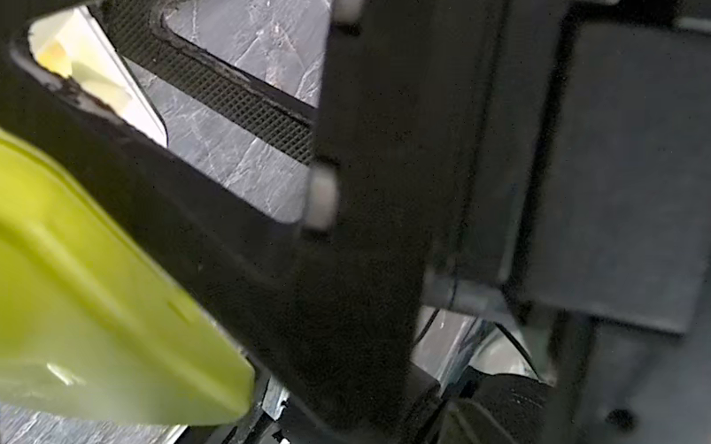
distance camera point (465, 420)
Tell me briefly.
10.0 cm, roughly.
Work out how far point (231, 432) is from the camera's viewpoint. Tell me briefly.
28.2 cm.
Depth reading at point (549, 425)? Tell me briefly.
It's roughly 7.5 cm from the lens.
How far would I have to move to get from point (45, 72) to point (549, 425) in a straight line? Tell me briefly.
Around 7.3 cm, point to point.
